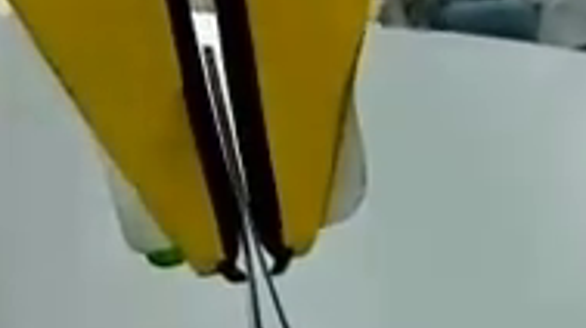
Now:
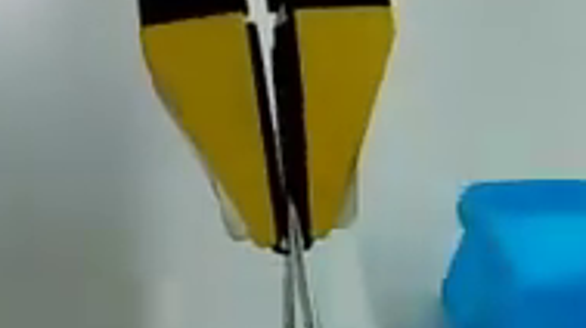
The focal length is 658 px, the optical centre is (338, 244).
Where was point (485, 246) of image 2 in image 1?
out of view
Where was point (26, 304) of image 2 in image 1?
out of view
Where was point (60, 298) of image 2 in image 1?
out of view
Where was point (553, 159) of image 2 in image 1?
out of view
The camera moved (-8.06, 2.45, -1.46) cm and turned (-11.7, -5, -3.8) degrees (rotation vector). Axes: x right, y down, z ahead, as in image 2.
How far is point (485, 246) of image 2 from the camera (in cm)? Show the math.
Match in image 1: out of view, so can't triangulate
Depth ~ 21.0 cm
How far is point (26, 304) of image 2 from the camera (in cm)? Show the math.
Match in image 1: out of view, so can't triangulate
Depth ~ 22.1 cm
